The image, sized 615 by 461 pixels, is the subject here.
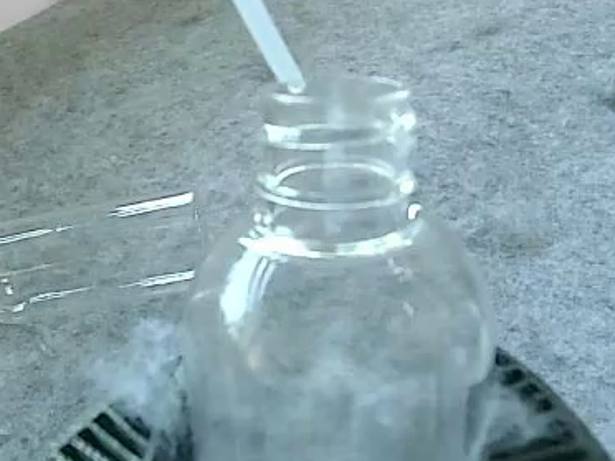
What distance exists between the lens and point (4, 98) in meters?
0.445

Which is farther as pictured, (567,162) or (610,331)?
(567,162)

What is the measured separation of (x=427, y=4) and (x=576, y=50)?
0.345ft

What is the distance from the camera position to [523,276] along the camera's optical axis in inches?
11.53

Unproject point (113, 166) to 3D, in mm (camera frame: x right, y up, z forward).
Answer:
(-99, 33, 376)

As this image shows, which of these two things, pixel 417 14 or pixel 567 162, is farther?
pixel 417 14

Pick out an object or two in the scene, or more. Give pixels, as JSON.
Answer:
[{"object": "open bottle", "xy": [341, 392]}]

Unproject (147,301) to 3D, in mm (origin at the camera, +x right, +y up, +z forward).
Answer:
(-64, -29, 295)

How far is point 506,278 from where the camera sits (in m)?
0.293

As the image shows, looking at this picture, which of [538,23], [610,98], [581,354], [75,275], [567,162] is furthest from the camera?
[538,23]

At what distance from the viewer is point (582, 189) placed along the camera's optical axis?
33.2 centimetres

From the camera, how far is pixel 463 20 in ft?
1.527

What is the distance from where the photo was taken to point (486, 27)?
45.7cm

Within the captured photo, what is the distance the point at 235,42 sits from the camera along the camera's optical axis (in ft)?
1.558

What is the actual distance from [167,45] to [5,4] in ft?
0.460

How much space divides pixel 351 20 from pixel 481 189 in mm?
191

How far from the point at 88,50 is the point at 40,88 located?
5.2cm

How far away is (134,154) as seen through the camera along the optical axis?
0.383 m
